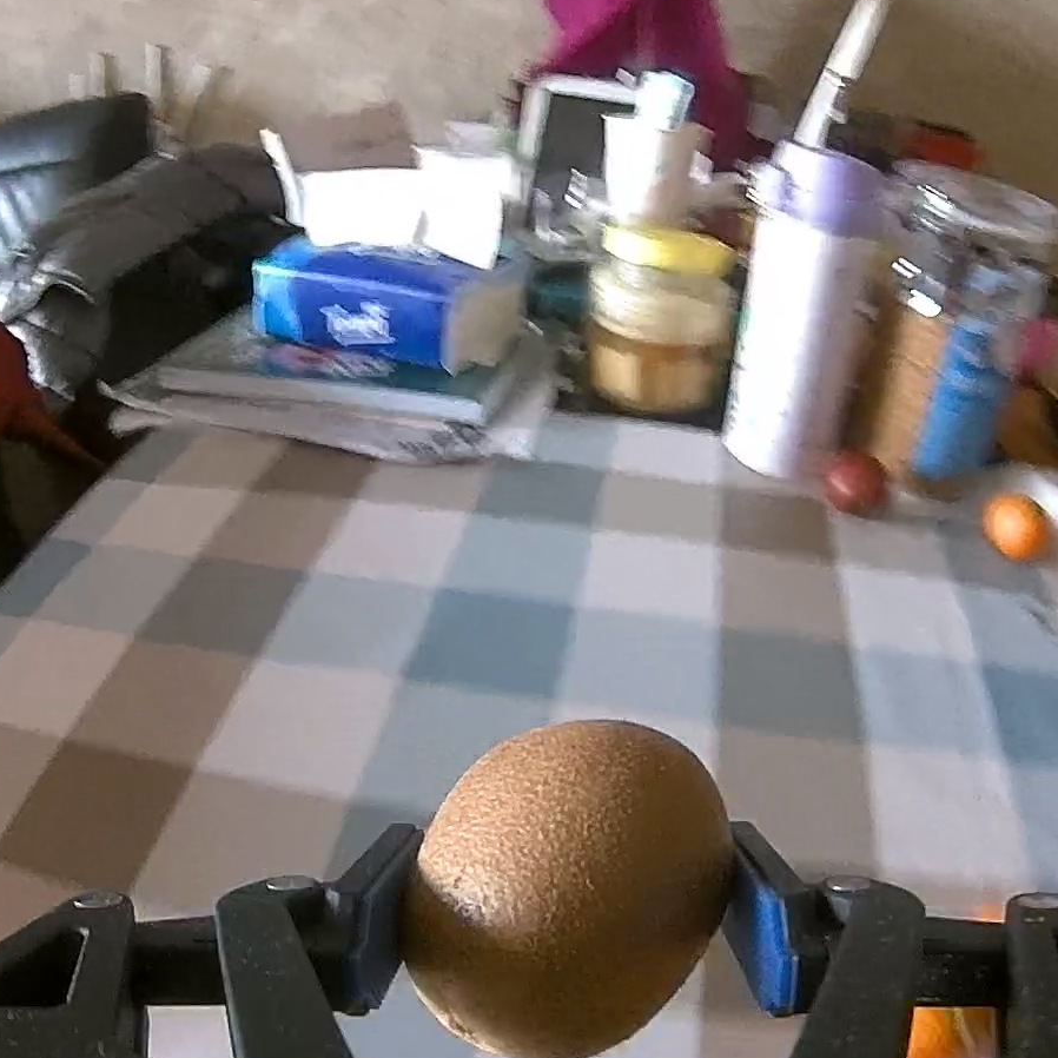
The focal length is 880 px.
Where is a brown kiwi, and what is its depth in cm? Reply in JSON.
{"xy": [569, 890], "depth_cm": 11.7}
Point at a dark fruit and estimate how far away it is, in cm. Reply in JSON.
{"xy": [858, 483], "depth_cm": 46.5}
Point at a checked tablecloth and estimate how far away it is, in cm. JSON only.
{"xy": [569, 625], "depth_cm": 39.4}
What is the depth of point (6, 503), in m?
0.468
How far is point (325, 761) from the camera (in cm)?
32.2
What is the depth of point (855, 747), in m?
0.346
